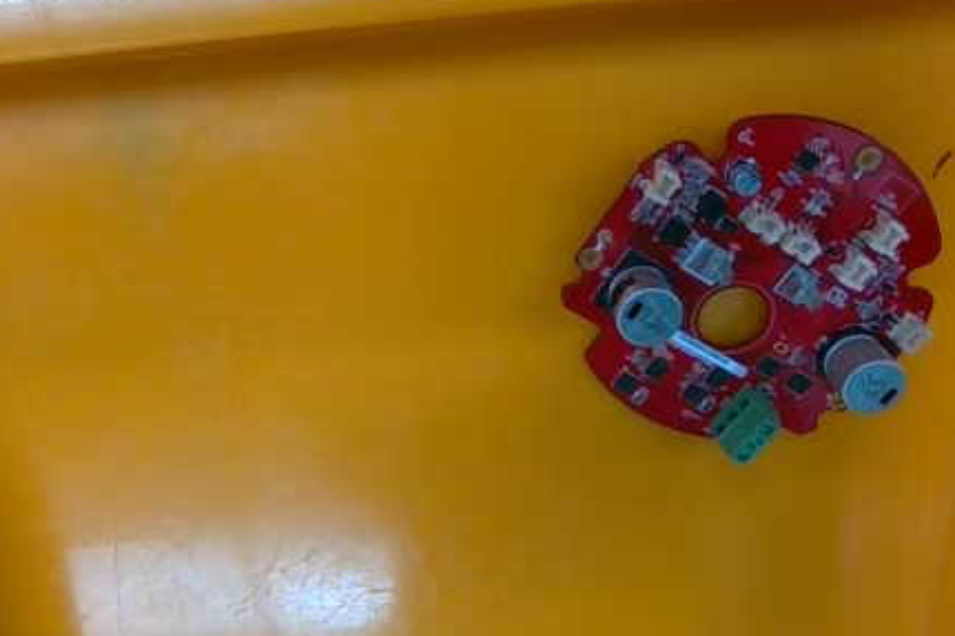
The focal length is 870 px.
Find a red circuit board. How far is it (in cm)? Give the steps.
Location: (834, 189)
Opposite edges: (611, 389), (898, 160)
Size in pixels = sqrt((898 - 611)**2 + (389 - 160)**2) = 367 px
Actual size ~ 9.0 cm
Distance from the camera = focal length * actual size / size in pixels = 870 * 9.0 / 367 = 21.3 cm
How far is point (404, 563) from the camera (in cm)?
26.4
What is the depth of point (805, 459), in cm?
25.6
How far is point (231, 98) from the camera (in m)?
0.209
